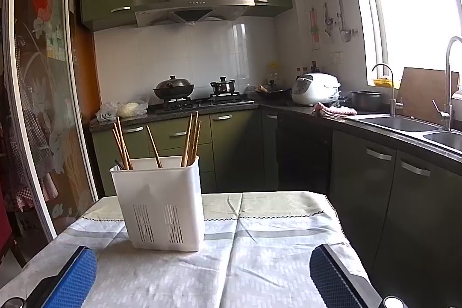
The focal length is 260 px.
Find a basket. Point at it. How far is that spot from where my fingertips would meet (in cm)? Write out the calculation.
Where the fingertips would meet: pixel (202, 250), depth ≈ 12.9 cm
Basket: pixel (160, 202), depth ≈ 42.1 cm
Ahead = object depth - fingertip depth = 42.1 - 12.9 = 29.2 cm
Right of the fingertips ≈ -6.5 cm
Down from the fingertips ≈ 0.4 cm
Straight-line distance = sqrt(ahead^2 + right^2 + down^2) = sqrt(29.2^2 + (-6.5)^2 + 0.4^2) = 29.9 cm
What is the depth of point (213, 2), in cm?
166.9
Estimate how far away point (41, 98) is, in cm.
103.6
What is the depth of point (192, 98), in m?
2.34
